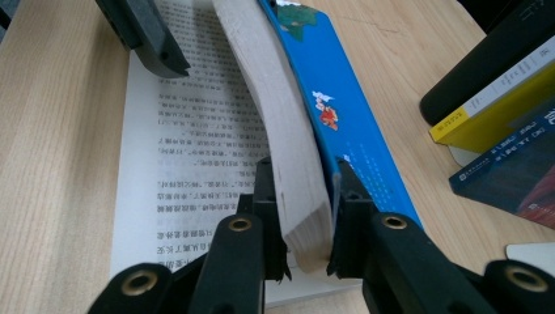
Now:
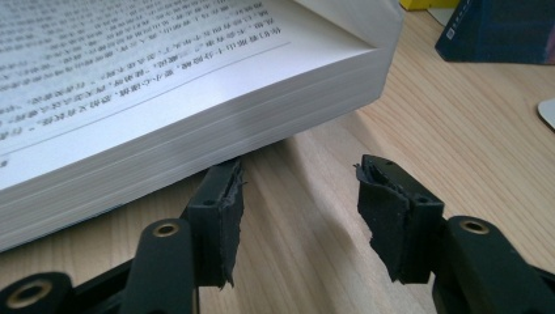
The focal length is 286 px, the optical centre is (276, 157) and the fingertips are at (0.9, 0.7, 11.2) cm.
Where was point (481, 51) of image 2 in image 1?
[479, 194]
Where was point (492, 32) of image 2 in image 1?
[490, 186]
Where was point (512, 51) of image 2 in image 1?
[498, 200]
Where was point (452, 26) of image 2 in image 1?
[465, 173]
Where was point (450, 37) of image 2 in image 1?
[462, 179]
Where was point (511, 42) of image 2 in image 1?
[499, 195]
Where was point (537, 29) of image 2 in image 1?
[517, 193]
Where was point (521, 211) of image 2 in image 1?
out of view
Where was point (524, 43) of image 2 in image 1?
[507, 198]
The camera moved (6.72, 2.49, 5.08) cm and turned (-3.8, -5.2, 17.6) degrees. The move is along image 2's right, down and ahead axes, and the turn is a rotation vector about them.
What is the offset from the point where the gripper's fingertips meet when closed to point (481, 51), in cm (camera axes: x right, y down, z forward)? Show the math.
Match in image 1: (479, 194)
Lens distortion: small
Corrected for the turn = (479, 194) rotated by (3.8, 5.2, -17.6) degrees = (520, 105)
Shift in y = 105 - 51 = 54 px
Pixels from centre = 105 - 157 = -52 px
Depth = (focal length × move down - pixels from centre × move ahead) / shift = (286 × 2.49 - (-52) × 5.08) / 54 = (712.14 - (-264.16)) / 54 = 976.3 / 54 = 18.1 cm
Right of the camera ≈ 13.1 cm
Down from the camera ≈ -6.8 cm
Offset = (right, down, depth) - fingertips = (13.1, -6.8, 18.1) - (0.9, 0.7, 11.2) = (12.2, -7.5, 6.9) cm
Is that point where the fingertips would close? no
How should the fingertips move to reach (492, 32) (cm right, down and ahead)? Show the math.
Match in image 1: (490, 186)
Lens distortion: small
Corrected for the turn = (490, 186) rotated by (3.8, 5.2, -17.6) degrees = (530, 93)
Shift in y = 93 - 32 = 61 px
Pixels from centre = 93 - 157 = -64 px
Depth = (focal length × move down - pixels from centre × move ahead) / shift = (286 × 2.49 - (-64) × 5.08) / 61 = (712.14 - (-325.12)) / 61 = 1037.26 / 61 = 17.0 cm
Right of the camera ≈ 13.0 cm
Down from the camera ≈ -7.5 cm
Offset = (right, down, depth) - fingertips = (13.0, -7.5, 17.0) - (0.9, 0.7, 11.2) = (12.1, -8.2, 5.8) cm
Is that point where the fingertips would close? no
